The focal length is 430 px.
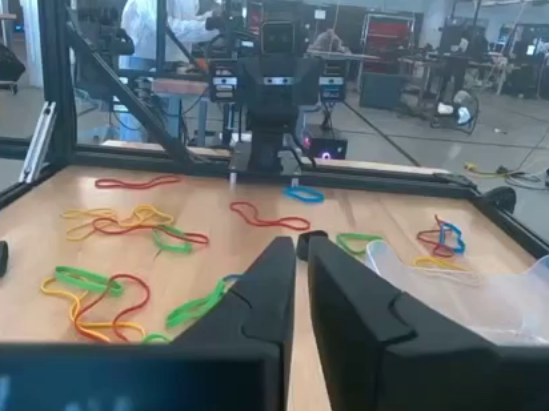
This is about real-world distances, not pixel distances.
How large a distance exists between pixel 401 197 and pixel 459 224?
119 millimetres

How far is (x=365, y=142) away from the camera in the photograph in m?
3.43

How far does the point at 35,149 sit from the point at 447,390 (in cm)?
75.4

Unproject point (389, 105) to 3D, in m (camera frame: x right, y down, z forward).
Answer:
(1.167, -1.018, 4.429)

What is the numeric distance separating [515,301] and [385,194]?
0.32 metres

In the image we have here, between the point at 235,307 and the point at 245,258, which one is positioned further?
the point at 245,258

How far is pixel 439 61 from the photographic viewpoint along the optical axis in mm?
4286

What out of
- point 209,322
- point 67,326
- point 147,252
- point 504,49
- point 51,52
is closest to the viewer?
point 209,322

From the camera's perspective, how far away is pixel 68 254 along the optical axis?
0.47m

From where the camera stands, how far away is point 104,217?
1.851 ft

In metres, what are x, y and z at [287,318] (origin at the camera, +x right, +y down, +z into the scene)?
(0.002, 0.019, 0.074)

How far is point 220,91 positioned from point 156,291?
29.2 cm

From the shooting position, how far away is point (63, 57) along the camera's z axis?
26.61 inches

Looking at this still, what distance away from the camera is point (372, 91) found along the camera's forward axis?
14.429ft

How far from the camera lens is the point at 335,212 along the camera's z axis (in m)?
0.67

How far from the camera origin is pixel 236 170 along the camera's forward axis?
73.5 cm

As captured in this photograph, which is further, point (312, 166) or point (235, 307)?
point (312, 166)

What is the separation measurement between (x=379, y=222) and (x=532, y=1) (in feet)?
14.91

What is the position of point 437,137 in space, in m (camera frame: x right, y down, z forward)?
(1.417, -0.594, 3.814)

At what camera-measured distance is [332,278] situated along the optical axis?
0.09 meters

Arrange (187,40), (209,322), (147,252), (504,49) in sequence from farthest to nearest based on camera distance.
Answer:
(504,49), (187,40), (147,252), (209,322)

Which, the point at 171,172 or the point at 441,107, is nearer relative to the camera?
the point at 171,172

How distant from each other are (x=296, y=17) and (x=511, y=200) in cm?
45.0
